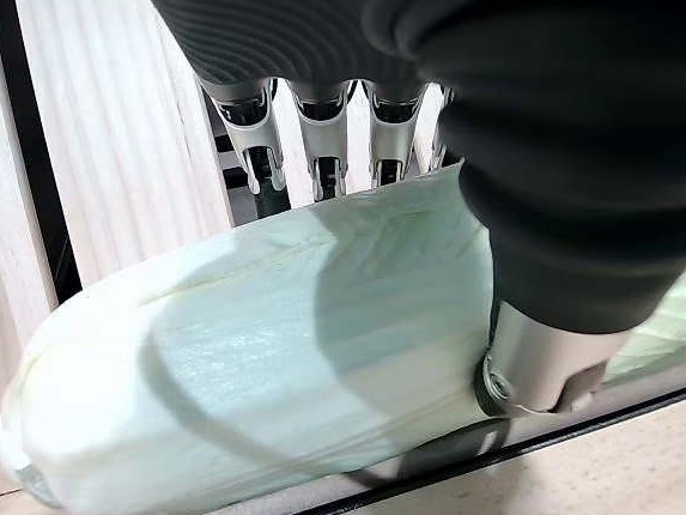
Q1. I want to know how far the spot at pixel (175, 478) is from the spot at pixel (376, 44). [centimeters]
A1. Looks like 9.6 cm.

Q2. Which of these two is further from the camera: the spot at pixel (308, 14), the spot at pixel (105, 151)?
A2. I'd go with the spot at pixel (105, 151).

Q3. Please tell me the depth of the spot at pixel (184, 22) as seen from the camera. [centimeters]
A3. 7.1 cm or so.

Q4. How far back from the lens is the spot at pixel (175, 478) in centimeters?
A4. About 8.2 cm.

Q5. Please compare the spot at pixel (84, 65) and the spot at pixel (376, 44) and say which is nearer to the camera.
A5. The spot at pixel (376, 44) is nearer.

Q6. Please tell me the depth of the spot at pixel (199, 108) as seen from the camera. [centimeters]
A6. Looks like 17.6 cm.

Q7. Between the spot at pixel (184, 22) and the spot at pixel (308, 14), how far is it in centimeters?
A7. Roughly 2.4 cm.

